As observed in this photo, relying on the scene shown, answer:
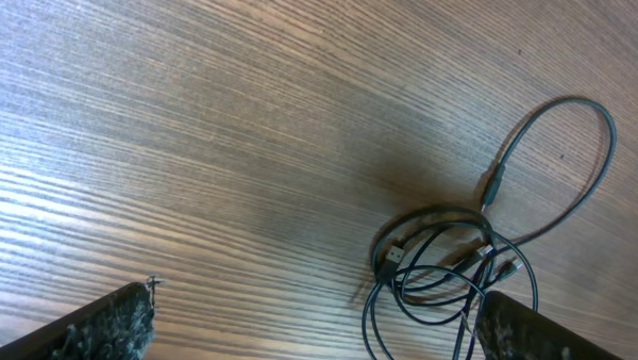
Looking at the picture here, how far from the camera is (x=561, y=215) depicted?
324 millimetres

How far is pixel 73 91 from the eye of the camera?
0.598 ft

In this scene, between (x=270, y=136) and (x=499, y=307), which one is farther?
(x=270, y=136)

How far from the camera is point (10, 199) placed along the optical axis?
19.6 cm

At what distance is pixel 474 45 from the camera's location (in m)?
0.229

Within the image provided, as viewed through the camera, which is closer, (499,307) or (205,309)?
(499,307)

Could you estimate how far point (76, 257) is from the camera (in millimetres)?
220

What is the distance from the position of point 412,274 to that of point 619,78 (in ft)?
0.755

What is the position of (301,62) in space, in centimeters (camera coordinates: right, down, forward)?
(-1.0, -7.0, 20.6)

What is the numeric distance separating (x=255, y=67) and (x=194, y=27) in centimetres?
3.8

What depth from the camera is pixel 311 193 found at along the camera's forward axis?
244 millimetres

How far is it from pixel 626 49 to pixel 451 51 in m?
0.154

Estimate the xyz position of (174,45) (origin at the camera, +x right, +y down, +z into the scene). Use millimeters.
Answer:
(-78, -72, 186)

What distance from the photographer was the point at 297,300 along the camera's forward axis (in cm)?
28.4

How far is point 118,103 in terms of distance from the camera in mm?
190

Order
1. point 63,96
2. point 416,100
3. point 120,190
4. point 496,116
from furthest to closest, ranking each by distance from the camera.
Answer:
point 496,116, point 416,100, point 120,190, point 63,96

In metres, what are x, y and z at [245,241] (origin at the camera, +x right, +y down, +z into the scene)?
(-0.053, 0.044, 0.248)

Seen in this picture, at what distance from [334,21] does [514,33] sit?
0.420 feet

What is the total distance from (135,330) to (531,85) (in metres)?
0.285

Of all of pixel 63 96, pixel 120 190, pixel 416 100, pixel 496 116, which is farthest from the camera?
pixel 496 116

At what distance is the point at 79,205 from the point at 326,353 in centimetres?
24.0

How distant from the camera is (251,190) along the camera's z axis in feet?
0.761
